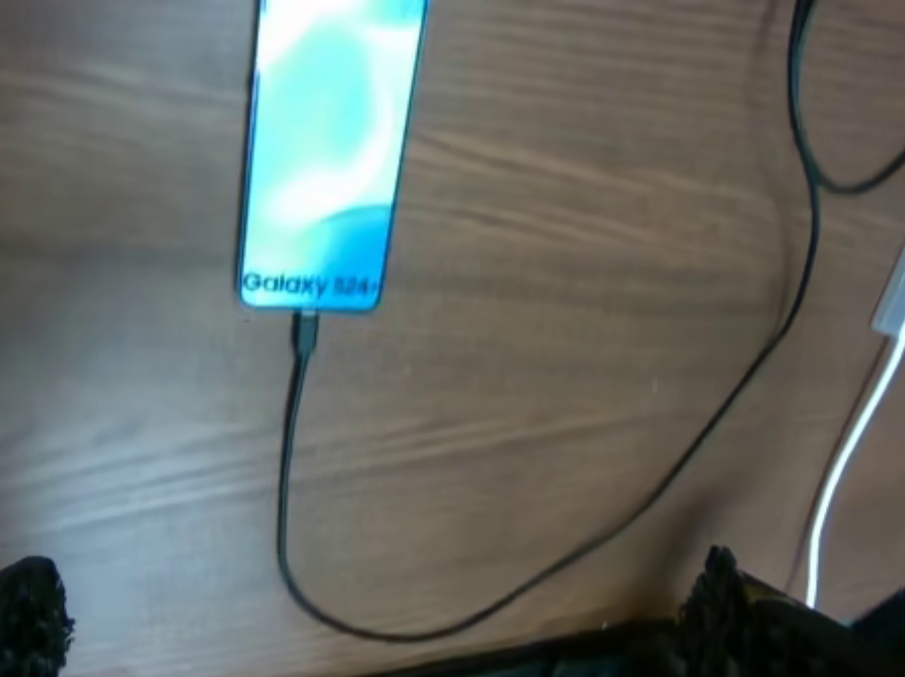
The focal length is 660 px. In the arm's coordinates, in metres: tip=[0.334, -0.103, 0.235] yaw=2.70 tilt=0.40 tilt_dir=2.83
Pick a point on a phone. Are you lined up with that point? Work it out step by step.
Phone: pixel (331, 152)
Going straight down, the gripper lands at: (179, 240)
Error right in the picture: about 0.072 m
Error up in the picture: about 0.038 m
Picture right, in the arm's axes = (cos(yaw), sin(yaw)) = (cos(2.70), sin(2.70)) = (-0.904, 0.427)
Picture up, in the arm's axes = (-sin(yaw), cos(yaw)) = (-0.427, -0.904)
Move = error right * picture right + error up * picture up = 0.072 * (-0.904, 0.427) + 0.038 * (-0.427, -0.904) = (-0.081, -0.004) m
Goal = tip + move = (0.334, -0.103) + (-0.081, -0.004) = (0.253, -0.107) m
Distance to move = sqrt((-0.081)^2 + (-0.004)^2) = 0.081 m
Lined up (within 0.02 m)? 0.081 >= 0.02, so no
